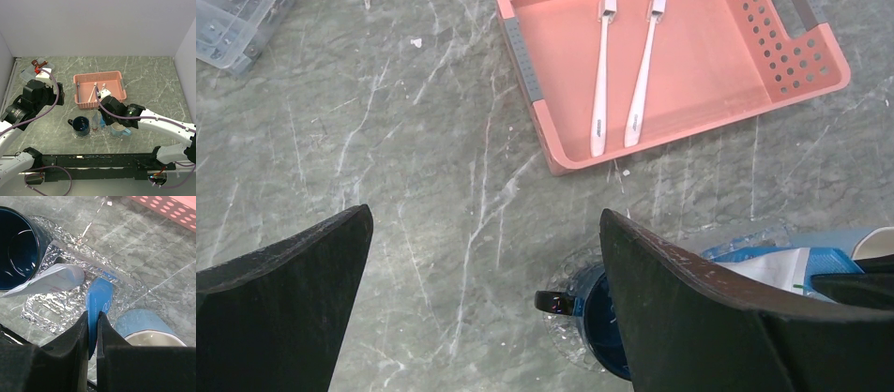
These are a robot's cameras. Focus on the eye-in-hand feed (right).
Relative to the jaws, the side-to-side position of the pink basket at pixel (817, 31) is 0.305 meters right.
